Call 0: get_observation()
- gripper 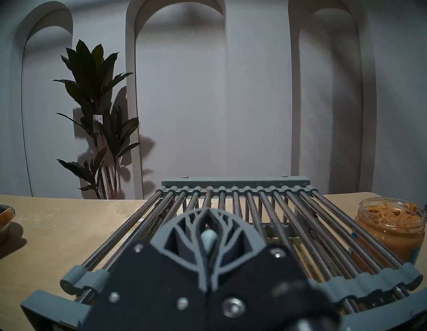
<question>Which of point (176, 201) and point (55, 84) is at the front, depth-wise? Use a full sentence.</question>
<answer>Between point (176, 201) and point (55, 84), the one more in the foreground is point (176, 201).</answer>
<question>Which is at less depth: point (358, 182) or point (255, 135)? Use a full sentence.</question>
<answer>The nearer to the camera, of point (358, 182) and point (255, 135), is point (255, 135).</answer>
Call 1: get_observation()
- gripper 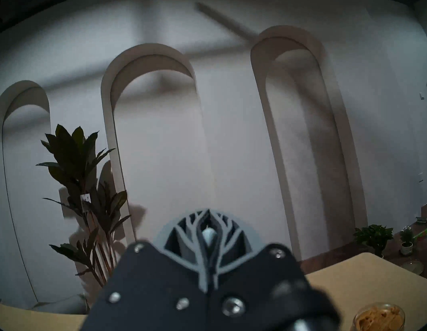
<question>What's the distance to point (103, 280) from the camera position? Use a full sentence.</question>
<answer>From the lens, point (103, 280) is about 4 ft away.</answer>
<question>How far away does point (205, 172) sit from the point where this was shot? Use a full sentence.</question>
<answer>The depth at point (205, 172) is 6 ft.</answer>
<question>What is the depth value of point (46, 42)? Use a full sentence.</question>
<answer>The depth of point (46, 42) is 5 ft.</answer>
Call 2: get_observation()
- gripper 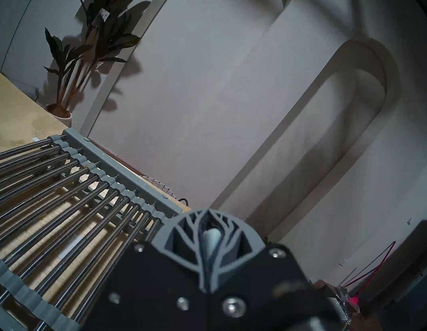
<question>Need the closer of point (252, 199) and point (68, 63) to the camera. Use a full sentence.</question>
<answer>Comparing point (252, 199) and point (68, 63), the smaller distance from the camera belongs to point (68, 63).</answer>
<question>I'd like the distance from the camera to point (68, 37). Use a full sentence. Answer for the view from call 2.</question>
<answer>Point (68, 37) sits 4 ft from the camera.</answer>
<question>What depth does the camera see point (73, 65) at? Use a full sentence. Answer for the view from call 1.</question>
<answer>Point (73, 65) appears at a camera distance of 5 ft.</answer>
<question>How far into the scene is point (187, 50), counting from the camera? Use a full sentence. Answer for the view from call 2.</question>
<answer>The depth at point (187, 50) is 5 ft.</answer>
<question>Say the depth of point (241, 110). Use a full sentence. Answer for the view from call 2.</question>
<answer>Along the camera's viewing axis, point (241, 110) is 5 ft out.</answer>
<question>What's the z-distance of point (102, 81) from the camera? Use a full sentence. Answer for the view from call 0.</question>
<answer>The image puts point (102, 81) at a depth of 4 ft.</answer>
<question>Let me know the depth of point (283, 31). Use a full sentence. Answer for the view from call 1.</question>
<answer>The distance between the lens and point (283, 31) is 6 ft.</answer>
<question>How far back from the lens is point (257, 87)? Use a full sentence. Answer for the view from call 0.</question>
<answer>The depth at point (257, 87) is 5 ft.</answer>
